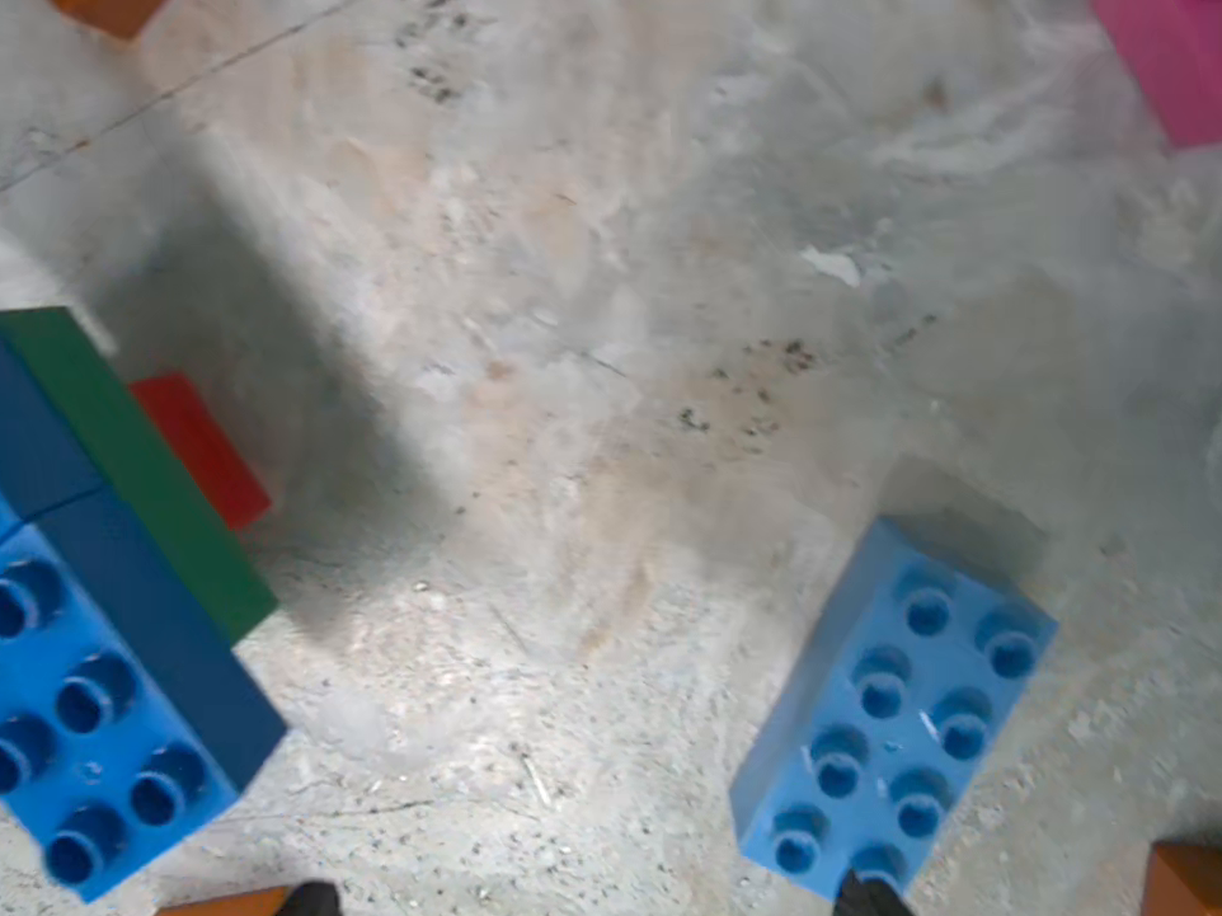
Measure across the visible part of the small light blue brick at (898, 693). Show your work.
True size: about 6.1 cm
Opposite edges: (794, 881), (965, 574)
Apparent size = sqrt((965 - 794)^2 + (881 - 574)^2) = 351 px
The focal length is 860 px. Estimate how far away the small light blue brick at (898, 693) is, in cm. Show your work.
Depth = focal length * true size / apparent size = 860 * 6.1 / 351 = 14.9 cm
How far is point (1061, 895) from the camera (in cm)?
18.2
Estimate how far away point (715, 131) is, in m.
0.159
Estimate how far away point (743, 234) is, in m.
0.162
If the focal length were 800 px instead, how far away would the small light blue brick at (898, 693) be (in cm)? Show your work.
Depth = focal length * true size / apparent size = 800 * 6.1 / 351 = 13.9 cm
